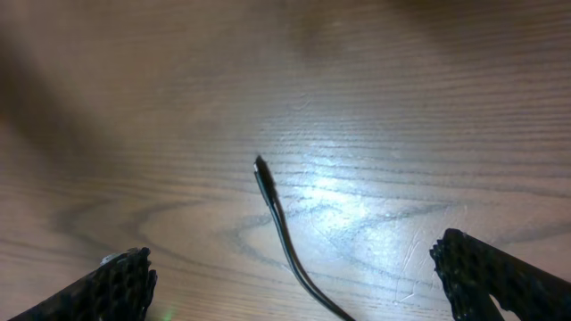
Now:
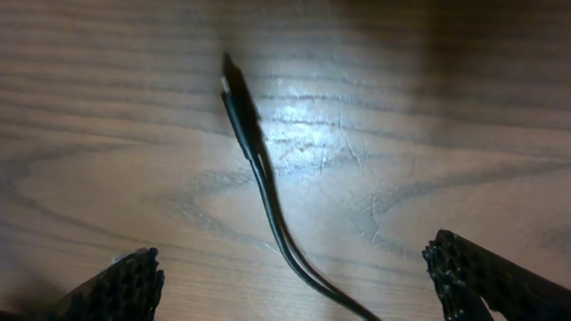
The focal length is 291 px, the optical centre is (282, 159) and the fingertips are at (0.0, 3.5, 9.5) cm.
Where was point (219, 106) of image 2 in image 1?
[254, 178]
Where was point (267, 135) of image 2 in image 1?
[280, 193]
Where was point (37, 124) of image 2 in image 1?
[158, 190]
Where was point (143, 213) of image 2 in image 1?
[207, 244]
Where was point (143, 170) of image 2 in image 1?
[210, 216]
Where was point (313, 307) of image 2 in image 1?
[320, 320]
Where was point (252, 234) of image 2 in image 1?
[274, 258]
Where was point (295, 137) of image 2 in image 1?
[294, 194]
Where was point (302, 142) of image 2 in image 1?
[298, 196]
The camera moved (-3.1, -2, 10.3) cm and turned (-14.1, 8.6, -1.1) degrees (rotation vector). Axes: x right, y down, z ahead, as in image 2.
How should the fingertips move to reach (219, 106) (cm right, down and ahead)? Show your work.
Same point in image 1: (254, 178)
Lens distortion: small
Without the rotation = (254, 178) rotated by (14.1, -8.6, 1.1) degrees = (208, 104)
Shift in x = 208 - 219 = -11 px
Pixels from centre = 208 - 282 = -74 px
Depth = (focal length * move right - pixels from centre * move ahead) / shift = (291 * (-3.1) - (-74) * 10.3) / (-11) = (-902.1 - (-762.2)) / (-11) = -139.9 / (-11) = 12.7 cm
Right of the camera = (x - centre x) * depth / focal length = (219 - 282) * 12.7 / 291 = -2.7 cm
Down from the camera = (y - centre y) * depth / focal length = (106 - 159) * 12.7 / 291 = -2.3 cm
From the fingertips = (right, down, depth) - fingertips = (-2.7, -2.3, 12.7) - (0.0, 3.5, 9.5) = (-2.7, -5.8, 3.2) cm
Between the fingers? no
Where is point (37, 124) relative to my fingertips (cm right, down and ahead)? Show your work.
Same point in image 1: (158, 190)
Lens distortion: small
Without the rotation = (158, 190) rotated by (14.1, -8.6, 1.1) degrees = (101, 114)
Shift in x = 101 - 37 = 64 px
Pixels from centre = 101 - 282 = -181 px
Depth = (focal length * move right - pixels from centre * move ahead) / shift = (291 * (-3.1) - (-181) * 10.3) / 64 = (-902.1 - (-1864.3)) / 64 = 962.2 / 64 = 15.0 cm
Right of the camera ≈ -12.9 cm
Down from the camera ≈ -1.8 cm
From the fingertips = (right, down, depth) - fingertips = (-12.9, -1.8, 15.0) - (0.0, 3.5, 9.5) = (-12.9, -5.3, 5.5) cm
Between the fingers? no
